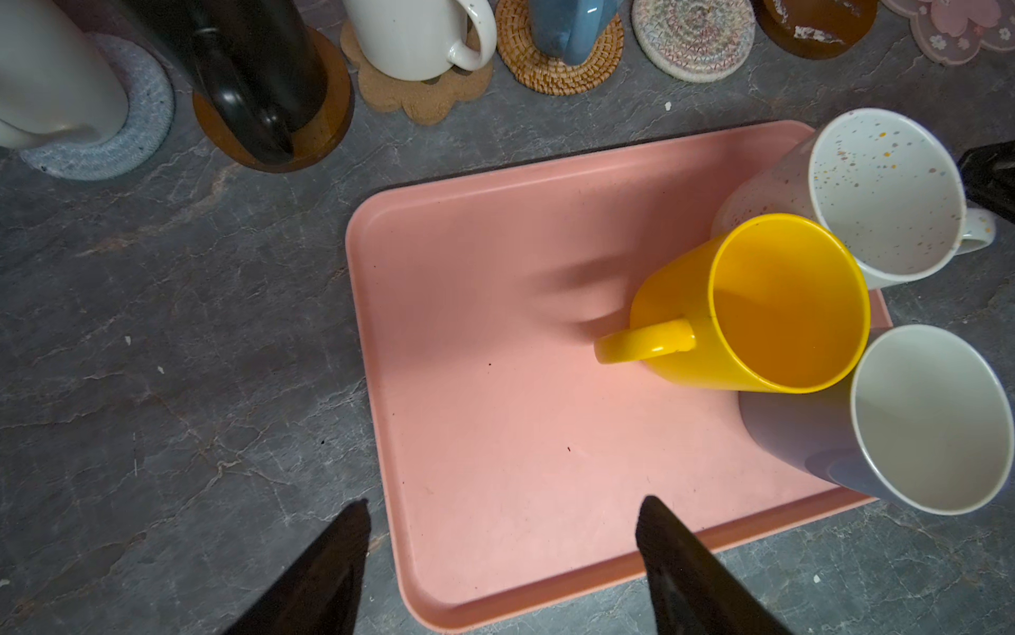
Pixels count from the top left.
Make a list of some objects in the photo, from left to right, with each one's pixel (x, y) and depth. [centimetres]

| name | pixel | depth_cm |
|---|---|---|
| gray stone coaster | [148, 90] | 25.7 |
| black mug | [257, 62] | 20.3 |
| brown wooden coaster | [313, 142] | 25.7 |
| white mug | [411, 40] | 23.5 |
| flower-shaped cork coaster | [428, 102] | 27.3 |
| pink tray | [518, 466] | 24.2 |
| flower-shaped cork coaster | [541, 73] | 28.5 |
| flower-shaped cork coaster | [693, 41] | 29.9 |
| yellow mug | [774, 302] | 21.4 |
| white speckled mug | [877, 180] | 21.8 |

